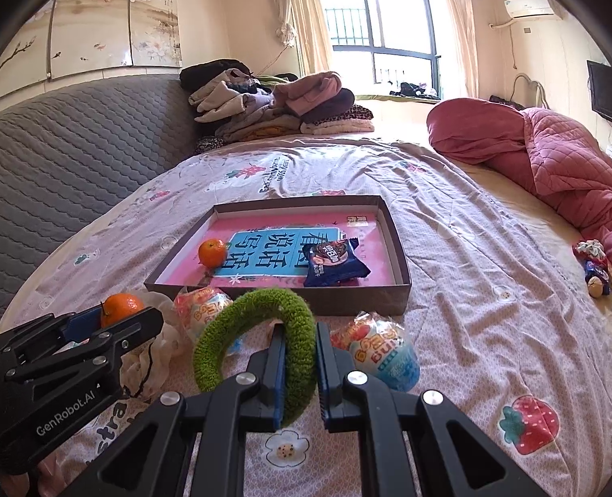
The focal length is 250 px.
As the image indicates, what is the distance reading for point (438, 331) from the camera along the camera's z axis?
0.20 meters

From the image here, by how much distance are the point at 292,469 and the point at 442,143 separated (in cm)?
92.5

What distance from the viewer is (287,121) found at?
119.6 cm

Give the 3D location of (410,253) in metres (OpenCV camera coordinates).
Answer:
(0.136, 0.004, 0.302)

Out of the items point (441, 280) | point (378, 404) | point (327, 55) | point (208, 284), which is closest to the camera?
point (378, 404)

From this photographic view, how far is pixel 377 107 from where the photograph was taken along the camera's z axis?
7.848 feet

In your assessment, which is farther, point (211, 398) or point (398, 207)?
point (398, 207)

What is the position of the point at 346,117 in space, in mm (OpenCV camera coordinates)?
(207, -680, 1140)

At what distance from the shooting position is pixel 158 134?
0.95 metres

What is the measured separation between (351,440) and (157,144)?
126.6 centimetres

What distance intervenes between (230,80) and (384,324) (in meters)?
1.50

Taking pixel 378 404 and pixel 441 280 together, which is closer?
pixel 378 404

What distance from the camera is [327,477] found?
108mm

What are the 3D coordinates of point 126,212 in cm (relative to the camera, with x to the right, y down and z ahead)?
(-51.0, -11.2, 56.4)

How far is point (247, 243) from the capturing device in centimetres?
36.0

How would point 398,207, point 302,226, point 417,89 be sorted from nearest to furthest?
1. point 302,226
2. point 398,207
3. point 417,89

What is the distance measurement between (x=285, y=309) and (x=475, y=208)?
45.3 cm

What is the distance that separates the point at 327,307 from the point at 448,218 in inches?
11.13

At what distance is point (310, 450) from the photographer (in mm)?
125

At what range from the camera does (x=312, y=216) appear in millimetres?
408

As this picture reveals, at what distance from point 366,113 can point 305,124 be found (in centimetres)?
33.4

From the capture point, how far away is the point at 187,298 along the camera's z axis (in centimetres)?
19.6
